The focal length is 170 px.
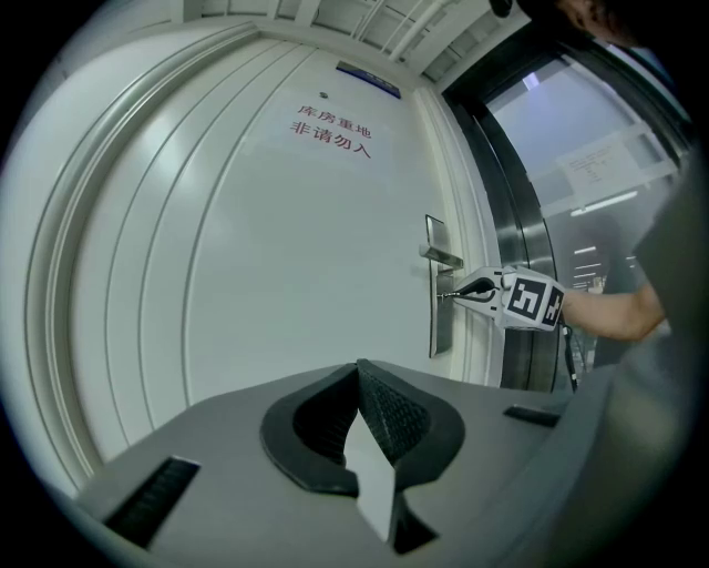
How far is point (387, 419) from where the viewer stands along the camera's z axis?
0.072 meters

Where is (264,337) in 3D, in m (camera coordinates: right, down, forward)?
(-0.125, 0.074, 0.199)

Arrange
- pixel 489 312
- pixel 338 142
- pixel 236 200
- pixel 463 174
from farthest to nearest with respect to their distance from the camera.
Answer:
1. pixel 463 174
2. pixel 338 142
3. pixel 489 312
4. pixel 236 200

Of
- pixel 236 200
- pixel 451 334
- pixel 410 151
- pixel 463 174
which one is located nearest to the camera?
pixel 236 200

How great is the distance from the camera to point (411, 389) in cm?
6.9

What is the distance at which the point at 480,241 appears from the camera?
403 mm

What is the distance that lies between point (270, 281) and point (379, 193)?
272 mm

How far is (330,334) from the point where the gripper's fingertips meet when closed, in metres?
0.142

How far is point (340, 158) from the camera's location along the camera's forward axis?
297 millimetres

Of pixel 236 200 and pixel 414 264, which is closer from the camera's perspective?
pixel 236 200

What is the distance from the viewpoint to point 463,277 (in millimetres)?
377

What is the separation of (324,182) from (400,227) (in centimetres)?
17.7

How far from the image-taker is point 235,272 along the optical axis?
0.194 m

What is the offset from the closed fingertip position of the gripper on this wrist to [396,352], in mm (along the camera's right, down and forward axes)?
(61, 74, 178)

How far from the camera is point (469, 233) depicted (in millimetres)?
401

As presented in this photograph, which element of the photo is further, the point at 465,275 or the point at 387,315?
the point at 465,275

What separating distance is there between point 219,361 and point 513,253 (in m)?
0.852

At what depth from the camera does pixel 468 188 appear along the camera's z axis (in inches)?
17.21

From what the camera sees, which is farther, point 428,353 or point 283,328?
point 428,353

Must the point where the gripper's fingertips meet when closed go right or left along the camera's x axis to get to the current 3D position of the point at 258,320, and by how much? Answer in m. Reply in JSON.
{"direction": "left", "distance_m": 0.140}

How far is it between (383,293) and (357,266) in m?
0.068

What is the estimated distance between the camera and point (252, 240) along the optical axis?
0.684 ft

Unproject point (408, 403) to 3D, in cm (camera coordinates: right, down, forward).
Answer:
(2.2, 5.3, 6.2)

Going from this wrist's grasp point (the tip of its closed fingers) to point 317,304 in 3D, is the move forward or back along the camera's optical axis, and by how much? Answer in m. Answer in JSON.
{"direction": "forward", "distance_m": 0.129}

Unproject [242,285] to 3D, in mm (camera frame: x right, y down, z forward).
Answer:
(-154, 4, 196)

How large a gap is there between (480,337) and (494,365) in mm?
187

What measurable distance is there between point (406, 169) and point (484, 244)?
30.4 cm
